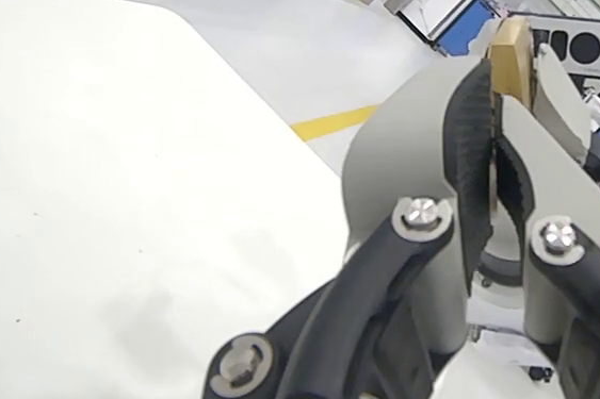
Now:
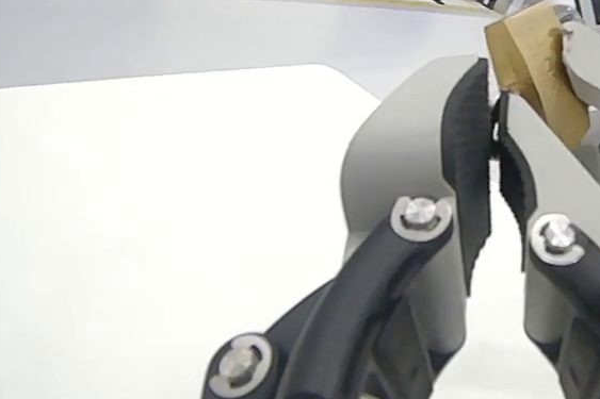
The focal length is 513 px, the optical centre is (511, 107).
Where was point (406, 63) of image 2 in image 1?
[249, 27]
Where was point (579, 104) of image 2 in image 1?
hidden
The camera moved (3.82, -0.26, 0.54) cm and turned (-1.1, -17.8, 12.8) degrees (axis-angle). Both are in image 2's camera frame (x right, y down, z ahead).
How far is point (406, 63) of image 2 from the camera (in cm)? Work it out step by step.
Match in image 1: (249, 27)
Lens distortion: small
With the camera's turn undone = (249, 27) rotated by (1.1, 17.8, -12.8) degrees = (415, 63)
Disparity in x = 415 - 406 = 9 px, too small to triangulate
Depth ≈ 292.4 cm
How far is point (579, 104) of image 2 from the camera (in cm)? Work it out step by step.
Match in image 1: hidden, so can't triangulate
Depth ≈ 15.7 cm
